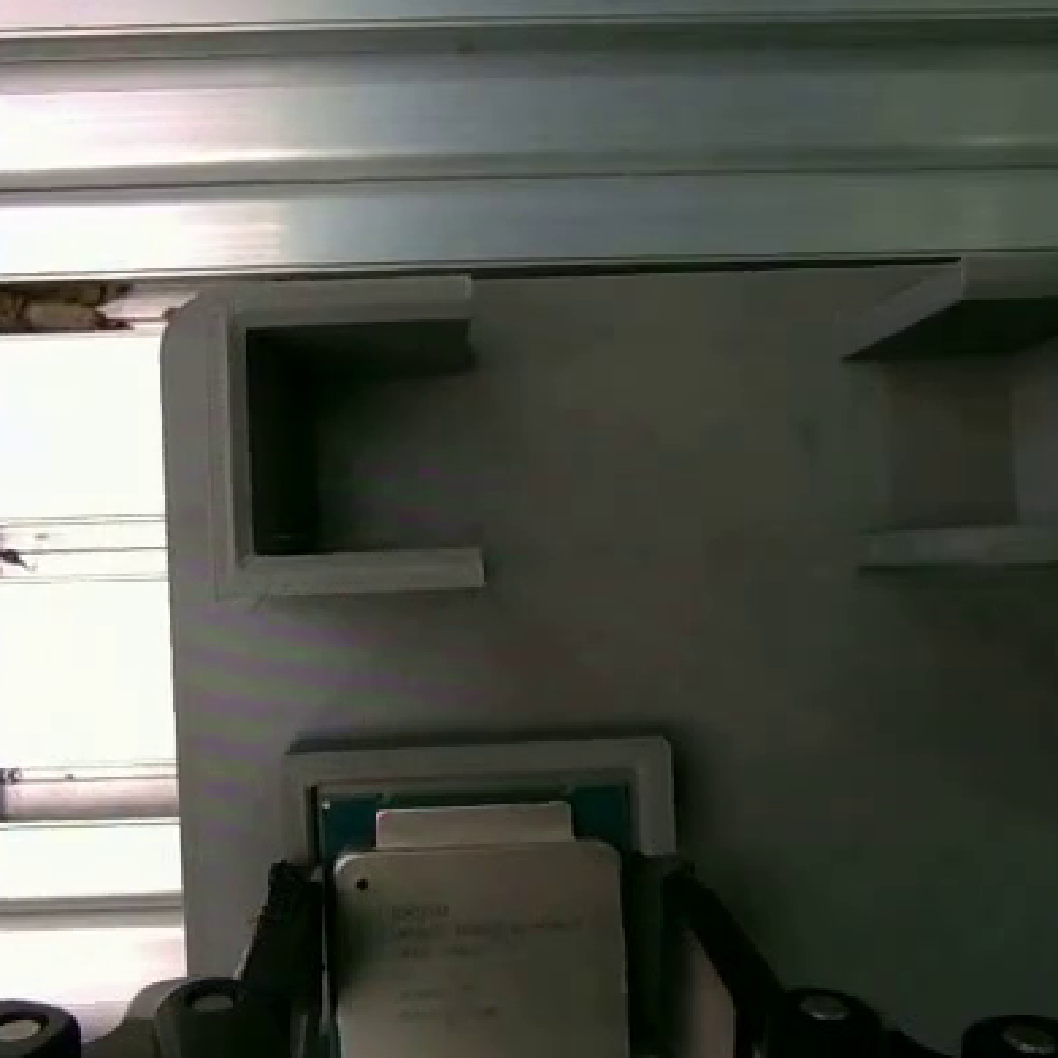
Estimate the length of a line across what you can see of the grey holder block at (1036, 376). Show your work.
True span ≈ 3.8 cm
Edges: (1030, 258), (1047, 561)
Apparent span = sqrt((1047 - 1030)^2 + (561 - 258)^2) = 303 px
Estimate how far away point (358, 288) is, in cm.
13.1
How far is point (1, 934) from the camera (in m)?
0.174
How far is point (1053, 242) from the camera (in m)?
0.176
